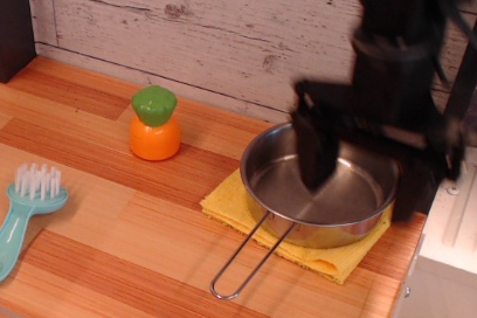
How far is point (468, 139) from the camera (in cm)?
36.0
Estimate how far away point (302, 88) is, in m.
0.404
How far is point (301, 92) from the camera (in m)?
0.411
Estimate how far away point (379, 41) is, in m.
0.349
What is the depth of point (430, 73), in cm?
38.2
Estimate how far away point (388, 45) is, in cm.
34.6
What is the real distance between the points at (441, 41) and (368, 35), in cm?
4.9
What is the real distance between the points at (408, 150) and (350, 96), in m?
0.044
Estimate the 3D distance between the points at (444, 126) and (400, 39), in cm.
5.8
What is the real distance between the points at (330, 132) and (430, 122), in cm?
5.7
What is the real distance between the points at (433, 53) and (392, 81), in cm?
3.4
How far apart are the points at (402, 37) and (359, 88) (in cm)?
3.9
